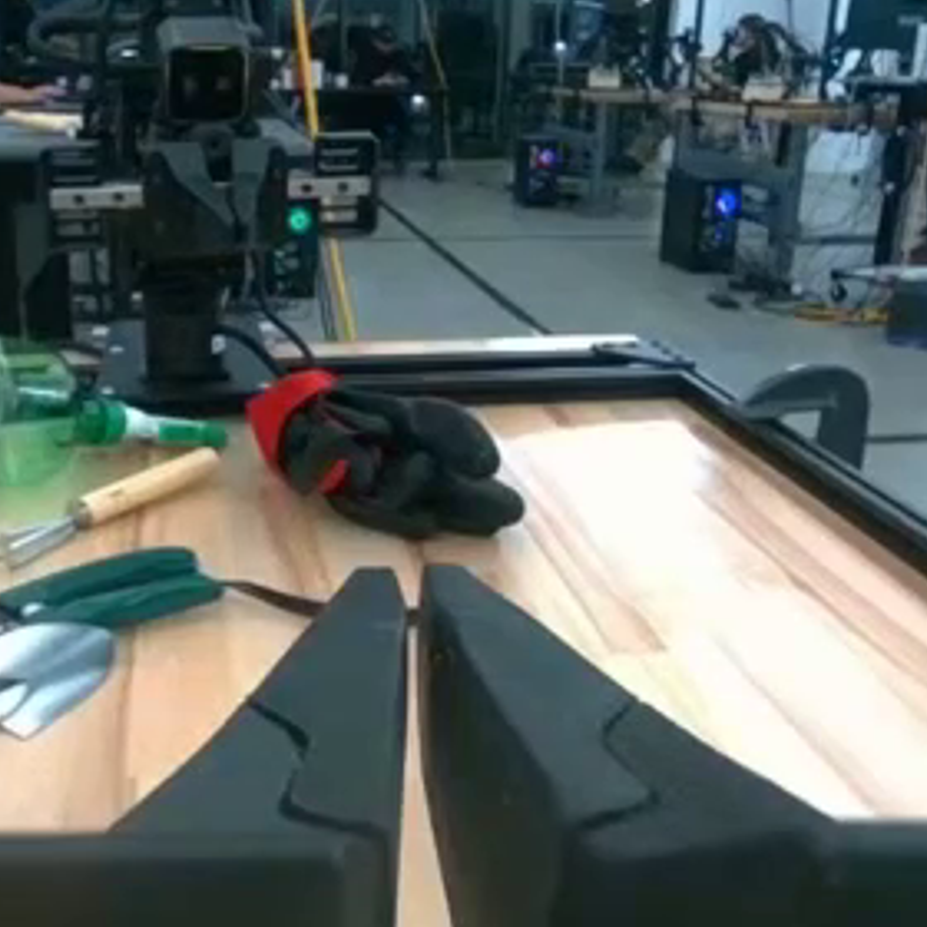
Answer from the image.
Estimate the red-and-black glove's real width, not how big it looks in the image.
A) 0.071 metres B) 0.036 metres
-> A
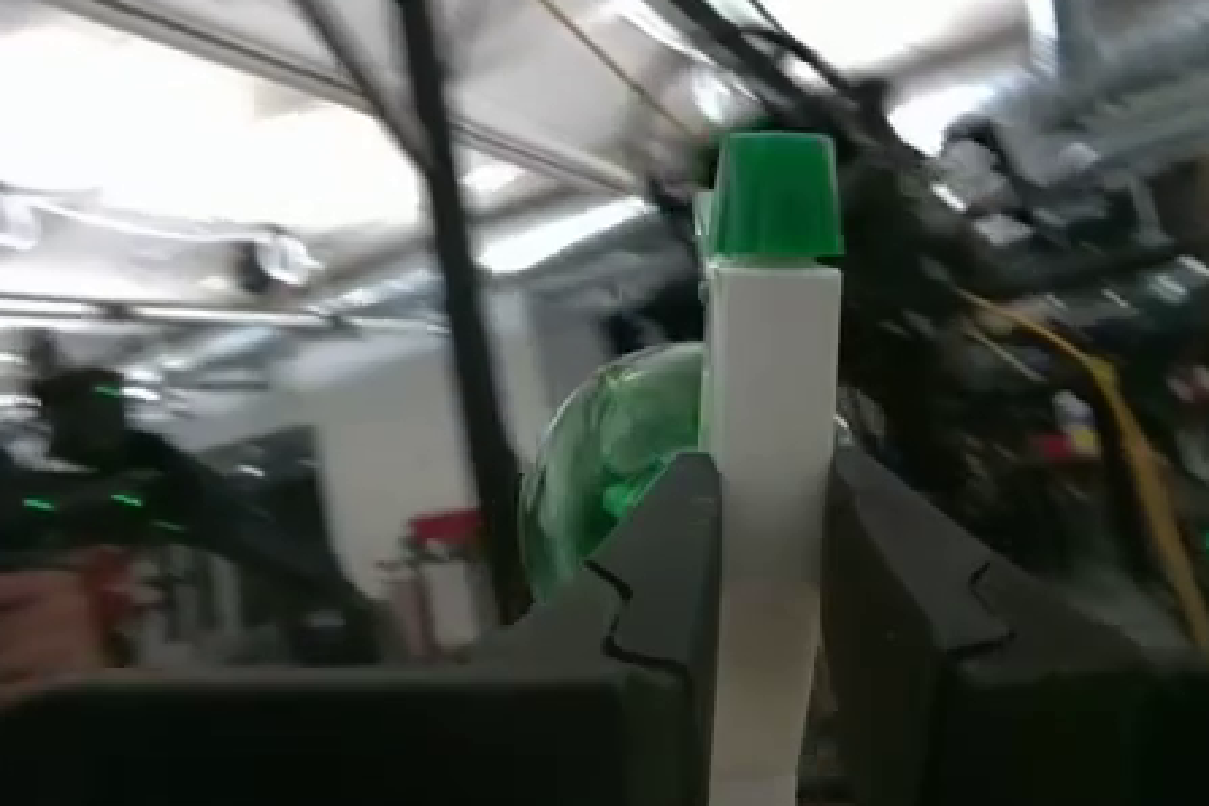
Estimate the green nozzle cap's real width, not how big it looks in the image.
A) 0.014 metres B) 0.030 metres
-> A
